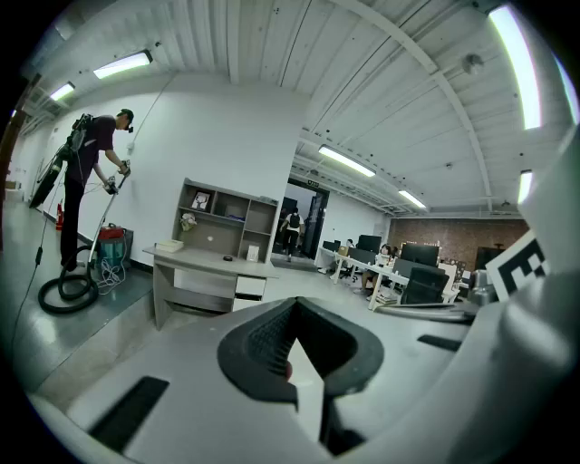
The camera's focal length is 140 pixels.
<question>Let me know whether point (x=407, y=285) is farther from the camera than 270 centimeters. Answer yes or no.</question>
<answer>No.</answer>
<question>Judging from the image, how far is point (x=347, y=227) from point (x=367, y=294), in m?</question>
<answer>2.425 meters.</answer>
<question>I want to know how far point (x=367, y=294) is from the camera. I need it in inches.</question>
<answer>107.9 inches.</answer>
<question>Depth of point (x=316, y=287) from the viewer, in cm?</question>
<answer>277.3 centimeters.</answer>
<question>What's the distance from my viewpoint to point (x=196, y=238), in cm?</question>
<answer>116.7 centimeters.</answer>
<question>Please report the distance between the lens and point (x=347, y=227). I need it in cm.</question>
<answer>458.8 centimeters.</answer>
